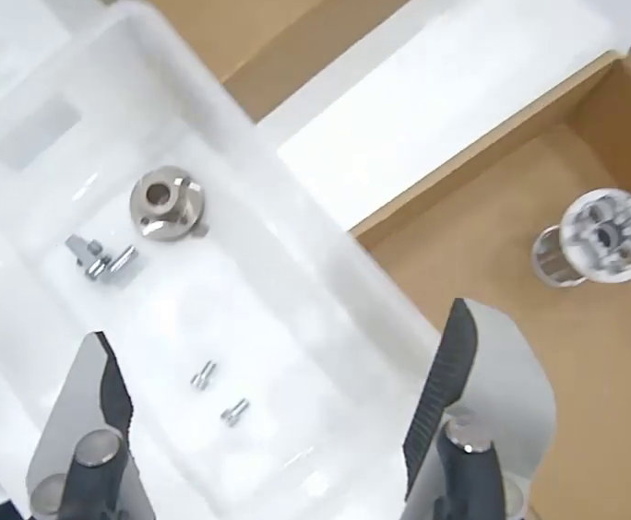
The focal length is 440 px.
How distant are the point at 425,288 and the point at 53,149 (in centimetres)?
27.9

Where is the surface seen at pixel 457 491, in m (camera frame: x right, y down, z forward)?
(0.023, 0.039, 0.071)

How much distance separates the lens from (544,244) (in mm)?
312

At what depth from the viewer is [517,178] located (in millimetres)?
345

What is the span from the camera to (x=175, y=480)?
301 mm

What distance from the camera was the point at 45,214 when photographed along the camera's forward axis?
0.336 meters

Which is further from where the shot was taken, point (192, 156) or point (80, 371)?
point (192, 156)

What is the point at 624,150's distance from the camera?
0.324 m

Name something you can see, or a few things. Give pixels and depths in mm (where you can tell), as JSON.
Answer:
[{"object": "flanged hub", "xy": [165, 203], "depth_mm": 334}, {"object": "small bracket", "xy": [101, 260], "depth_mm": 319}, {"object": "clear bin", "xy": [163, 311]}]

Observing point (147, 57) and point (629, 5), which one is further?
point (629, 5)

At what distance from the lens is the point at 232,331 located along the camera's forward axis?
0.323m

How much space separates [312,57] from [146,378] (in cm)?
26.8

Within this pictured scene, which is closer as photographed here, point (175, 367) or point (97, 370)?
point (97, 370)

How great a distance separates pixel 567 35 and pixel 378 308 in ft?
0.958

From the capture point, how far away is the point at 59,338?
0.319 m

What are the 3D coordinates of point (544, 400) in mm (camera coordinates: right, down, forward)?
(45, 28, 86)

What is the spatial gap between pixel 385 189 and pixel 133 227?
0.195 meters

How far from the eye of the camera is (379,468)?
0.308 meters
